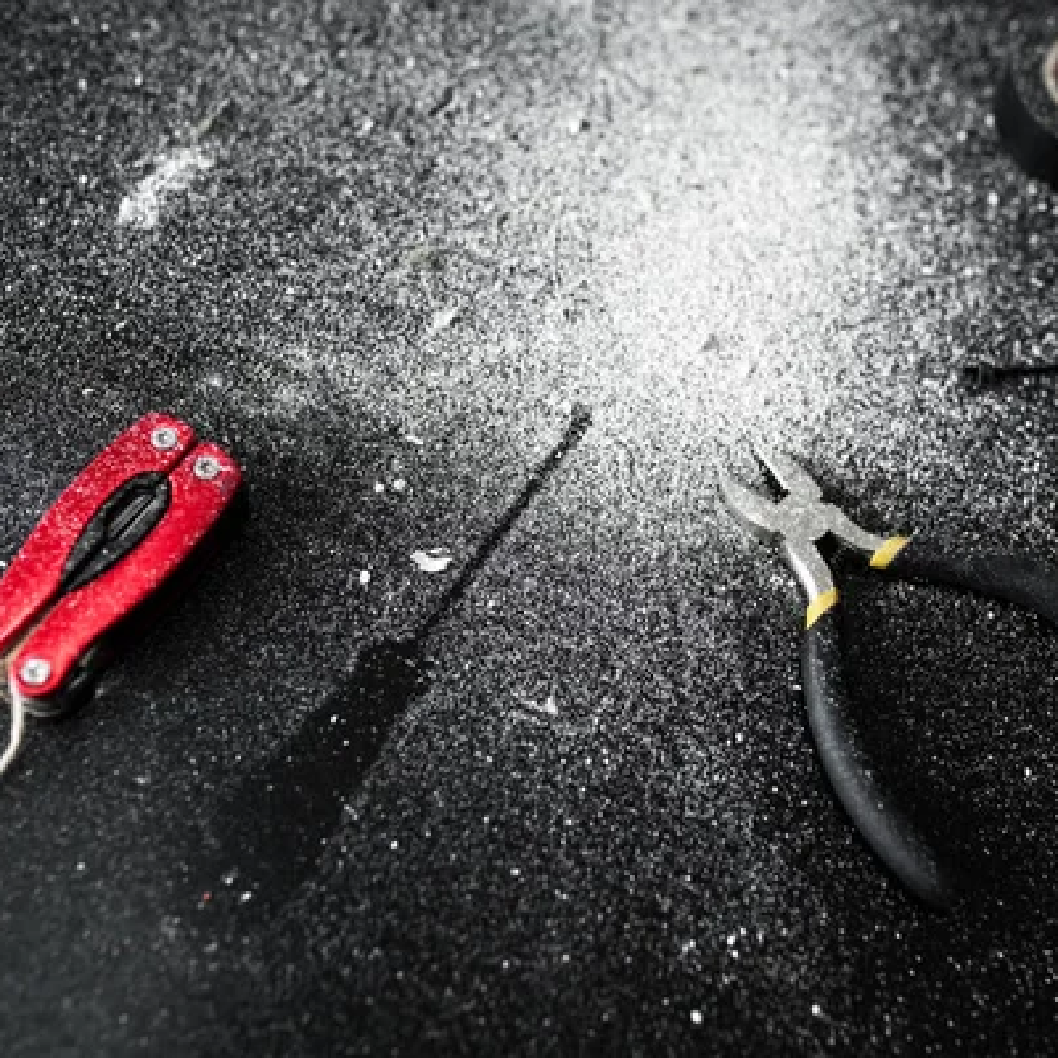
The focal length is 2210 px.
Question: Width of the pliers near (829, 646) please.
Answer: My estimate is 2.6 inches.

Question: Give me the range from the camera to the pliers near (829, 646).
Answer: Somewhere near 21.3 inches.

Question: real length of the pliers jaw near (797, 522)?
Answer: Roughly 1.5 inches.

Question: Compute the real length of the pliers near (829, 646).
Answer: around 4.7 inches

Question: How much distance separates the camera from the pliers jaw near (797, 522)?
Answer: Approximately 21.9 inches.

Question: Guess how far the red folding multi-tool near (99, 559) is from the lens.
Answer: I'd say 20.6 inches.

